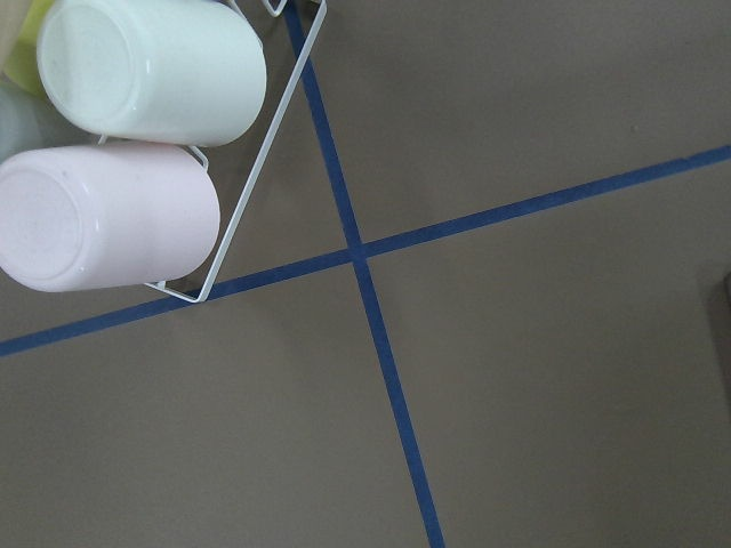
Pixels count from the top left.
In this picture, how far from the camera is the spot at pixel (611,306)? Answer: Its depth is about 36.1 cm.
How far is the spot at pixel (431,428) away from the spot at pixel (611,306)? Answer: They're about 14.8 cm apart.
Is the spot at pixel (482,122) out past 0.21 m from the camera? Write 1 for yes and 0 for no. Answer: 1
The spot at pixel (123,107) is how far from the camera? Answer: About 21.6 cm from the camera.
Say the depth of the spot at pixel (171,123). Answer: 23.7 cm or so.
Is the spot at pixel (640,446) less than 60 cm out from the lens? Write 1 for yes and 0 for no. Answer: 1
